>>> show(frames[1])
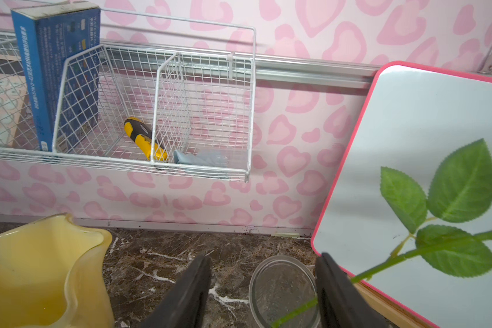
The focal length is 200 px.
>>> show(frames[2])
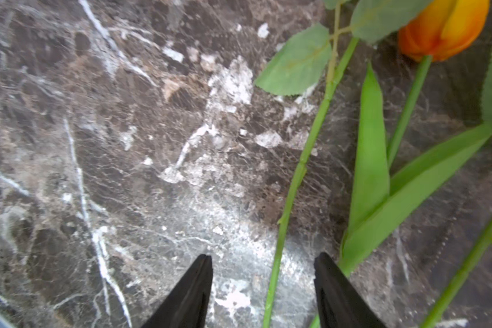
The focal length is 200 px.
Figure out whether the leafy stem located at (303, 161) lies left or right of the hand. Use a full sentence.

From the hand's current position, the leafy stem located at (303, 161) is to the right.

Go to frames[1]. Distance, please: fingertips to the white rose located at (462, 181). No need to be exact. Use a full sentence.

The separation between the fingertips and the white rose located at (462, 181) measures 6 inches.

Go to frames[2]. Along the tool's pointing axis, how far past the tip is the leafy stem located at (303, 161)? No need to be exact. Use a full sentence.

The remaining forward travel before the fingers are even with the leafy stem located at (303, 161) is 2 inches.

